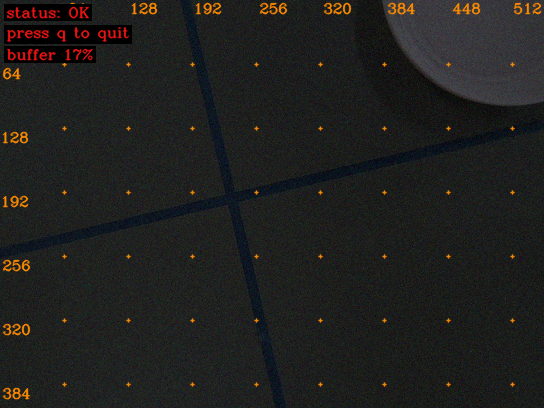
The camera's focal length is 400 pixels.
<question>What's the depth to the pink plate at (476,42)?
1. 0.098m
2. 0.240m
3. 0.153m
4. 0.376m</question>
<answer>4</answer>
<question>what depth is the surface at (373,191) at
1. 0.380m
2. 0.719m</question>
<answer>1</answer>
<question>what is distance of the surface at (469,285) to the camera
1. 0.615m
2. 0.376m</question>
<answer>2</answer>
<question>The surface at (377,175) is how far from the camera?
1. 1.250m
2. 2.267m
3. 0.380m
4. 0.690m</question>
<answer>3</answer>
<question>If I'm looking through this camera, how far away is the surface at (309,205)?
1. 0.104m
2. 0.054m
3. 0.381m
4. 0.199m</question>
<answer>3</answer>
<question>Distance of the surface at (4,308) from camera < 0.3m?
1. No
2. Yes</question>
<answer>1</answer>
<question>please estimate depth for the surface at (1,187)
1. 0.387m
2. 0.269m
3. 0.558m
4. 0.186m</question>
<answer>1</answer>
